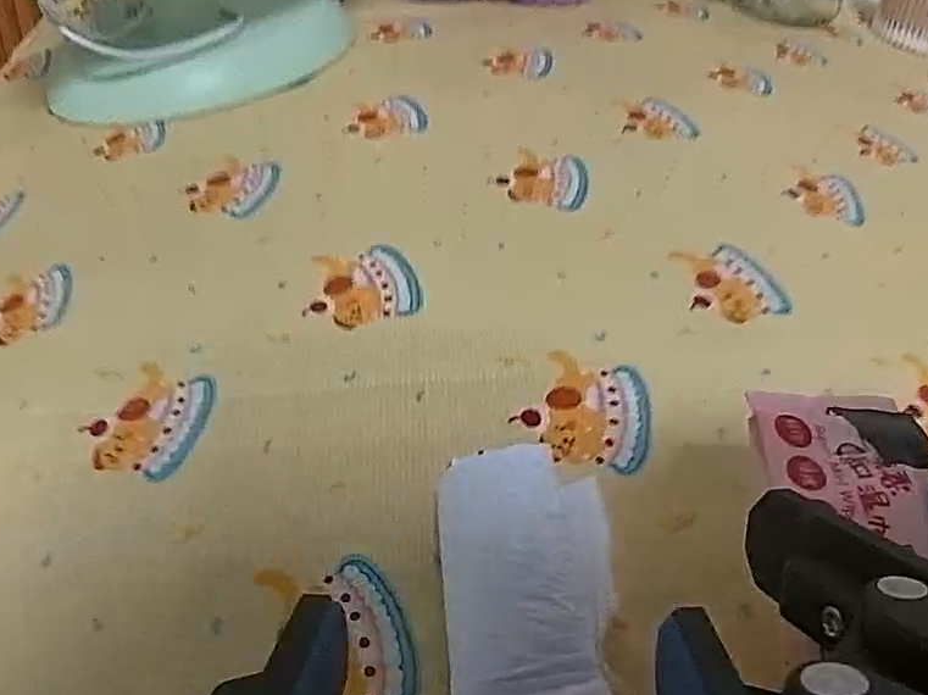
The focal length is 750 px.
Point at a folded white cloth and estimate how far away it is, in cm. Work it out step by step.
Position in the image: (531, 666)
Opposite edges: (448, 690), (606, 671)
Apparent size = sqrt((606 - 448)^2 + (690 - 671)^2) = 159 px
Physical size ≈ 3.1 cm
Distance = focal length * physical size / apparent size = 750 * 3.1 / 159 = 14.6 cm
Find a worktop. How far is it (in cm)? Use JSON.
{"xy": [243, 326], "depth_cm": 21.4}
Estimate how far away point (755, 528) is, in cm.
13.2
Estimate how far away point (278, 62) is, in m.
0.325
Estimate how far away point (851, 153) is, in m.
0.308
